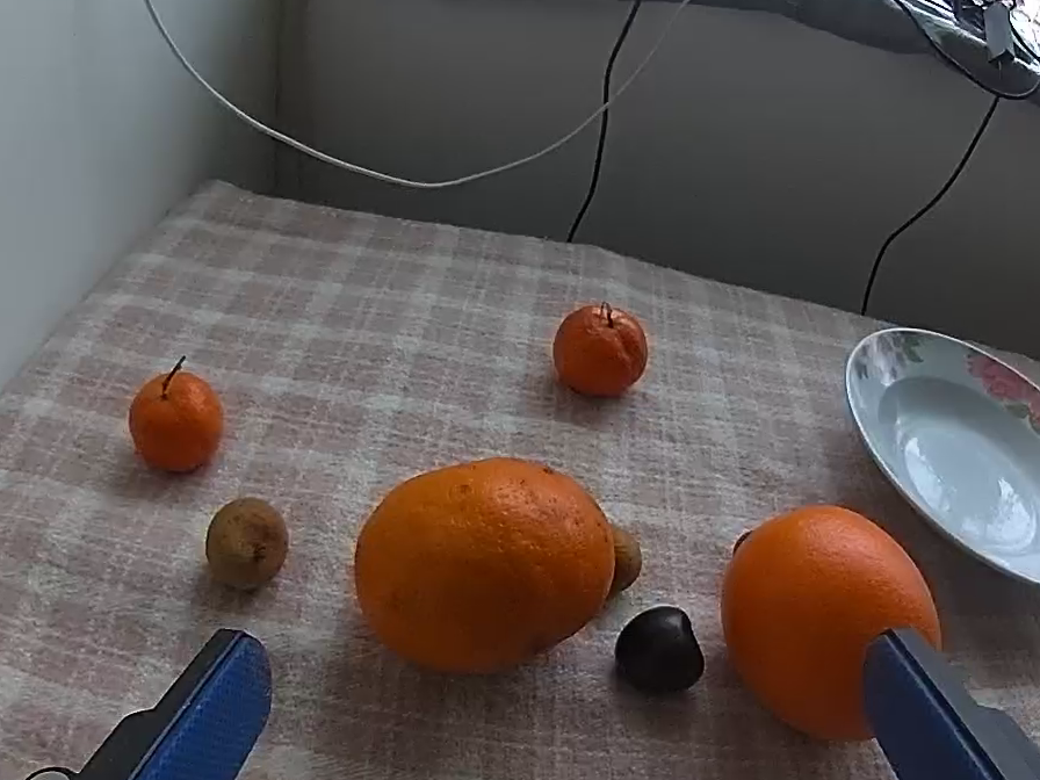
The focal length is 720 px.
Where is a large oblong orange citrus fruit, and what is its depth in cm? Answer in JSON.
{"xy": [482, 564], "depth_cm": 17.1}
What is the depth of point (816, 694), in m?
0.18
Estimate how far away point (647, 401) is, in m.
0.33
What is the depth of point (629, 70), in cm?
45.3
